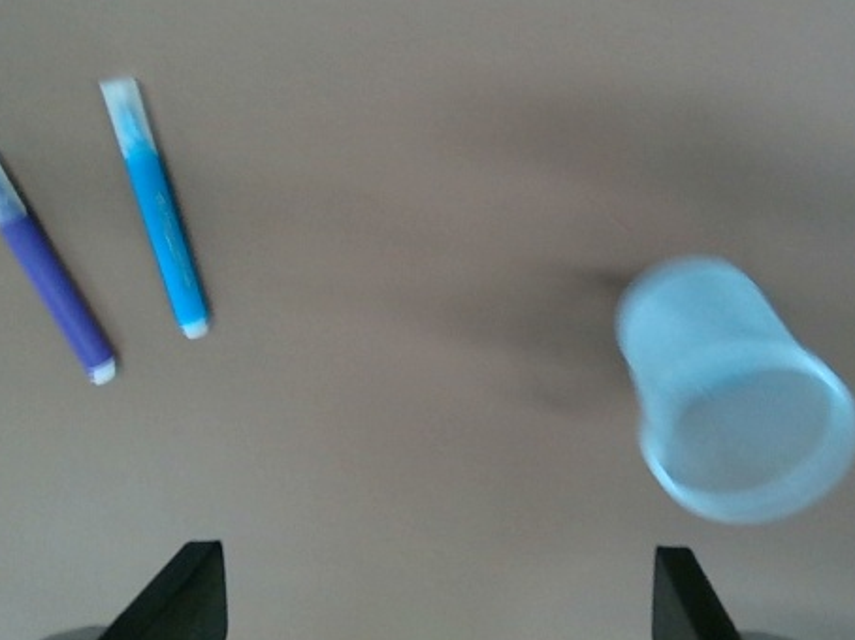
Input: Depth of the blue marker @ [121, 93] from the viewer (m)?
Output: 0.335 m
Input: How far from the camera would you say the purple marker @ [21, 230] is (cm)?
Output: 36.1 cm
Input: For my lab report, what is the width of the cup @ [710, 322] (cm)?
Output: 8.5 cm
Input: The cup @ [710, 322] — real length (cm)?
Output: 13.4 cm
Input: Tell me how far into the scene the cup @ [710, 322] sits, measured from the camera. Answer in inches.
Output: 13.3 in
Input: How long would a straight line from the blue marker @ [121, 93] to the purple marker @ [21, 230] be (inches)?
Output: 3.6 in
